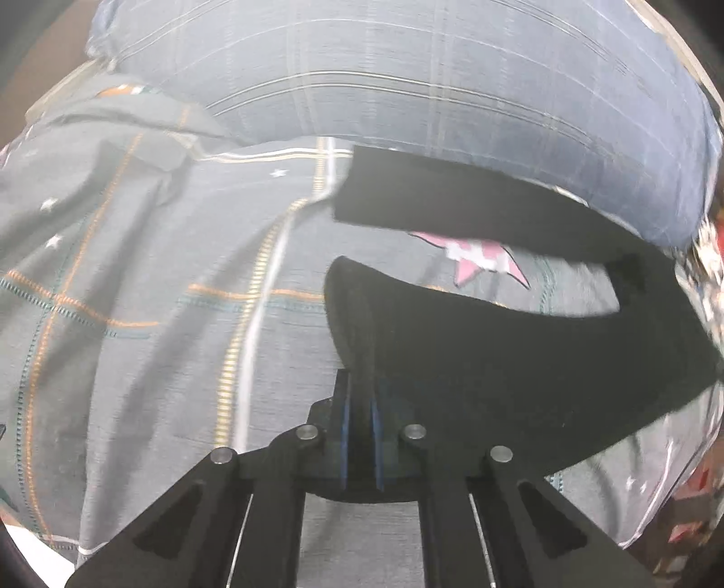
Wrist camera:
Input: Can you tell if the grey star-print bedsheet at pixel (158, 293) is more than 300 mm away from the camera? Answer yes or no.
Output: no
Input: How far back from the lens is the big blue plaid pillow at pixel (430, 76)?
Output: about 225 mm
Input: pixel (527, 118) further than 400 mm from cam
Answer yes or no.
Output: no
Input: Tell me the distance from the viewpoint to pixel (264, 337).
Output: about 170 mm
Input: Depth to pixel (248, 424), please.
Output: about 146 mm
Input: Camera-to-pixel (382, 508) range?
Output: about 130 mm
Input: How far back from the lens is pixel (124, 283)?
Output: about 172 mm
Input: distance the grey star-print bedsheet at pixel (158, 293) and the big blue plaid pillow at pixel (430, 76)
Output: about 342 mm
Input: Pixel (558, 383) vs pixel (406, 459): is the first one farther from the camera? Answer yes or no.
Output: yes
